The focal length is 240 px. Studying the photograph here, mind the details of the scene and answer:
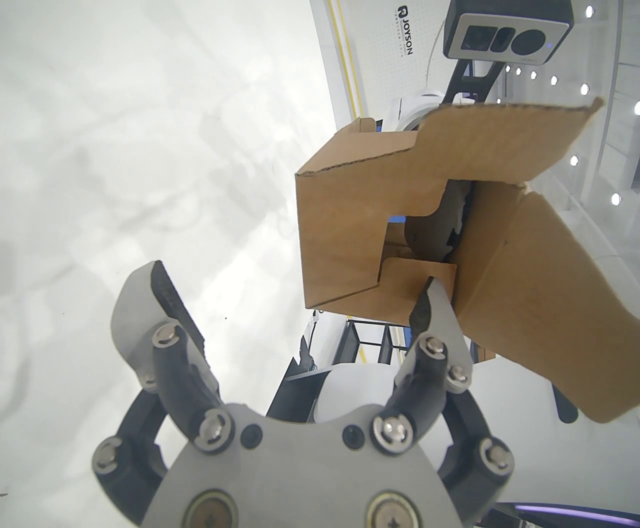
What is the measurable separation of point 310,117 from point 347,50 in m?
2.79

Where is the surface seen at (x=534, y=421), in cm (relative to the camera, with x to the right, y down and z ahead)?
(30.9, 20.7, 29.5)

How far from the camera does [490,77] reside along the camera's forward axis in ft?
0.57

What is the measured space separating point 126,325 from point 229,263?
235mm

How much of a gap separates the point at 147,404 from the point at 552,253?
139 millimetres

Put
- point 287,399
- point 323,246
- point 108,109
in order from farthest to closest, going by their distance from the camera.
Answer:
point 287,399 → point 108,109 → point 323,246

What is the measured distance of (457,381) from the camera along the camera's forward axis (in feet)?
0.25

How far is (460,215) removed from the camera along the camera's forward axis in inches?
4.70

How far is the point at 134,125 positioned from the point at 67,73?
55 millimetres

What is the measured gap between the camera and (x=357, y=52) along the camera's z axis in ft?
7.84

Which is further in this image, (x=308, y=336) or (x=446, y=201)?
(x=308, y=336)

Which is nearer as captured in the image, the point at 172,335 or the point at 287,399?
the point at 172,335

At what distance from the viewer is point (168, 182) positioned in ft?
0.76

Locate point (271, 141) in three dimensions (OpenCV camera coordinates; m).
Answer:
(-0.056, -0.204, 0.379)

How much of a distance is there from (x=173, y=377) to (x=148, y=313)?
2.6 centimetres

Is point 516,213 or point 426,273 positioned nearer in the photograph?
point 516,213

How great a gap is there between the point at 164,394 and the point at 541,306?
0.405 feet

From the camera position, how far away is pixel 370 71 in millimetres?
2430

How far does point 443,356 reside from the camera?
0.08 meters

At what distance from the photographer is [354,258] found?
0.12 m

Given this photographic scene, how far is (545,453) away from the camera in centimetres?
26.5

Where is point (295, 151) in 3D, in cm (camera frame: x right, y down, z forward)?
(-1.9, -22.0, 44.7)

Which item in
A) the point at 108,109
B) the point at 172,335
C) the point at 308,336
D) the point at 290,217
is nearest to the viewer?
the point at 172,335
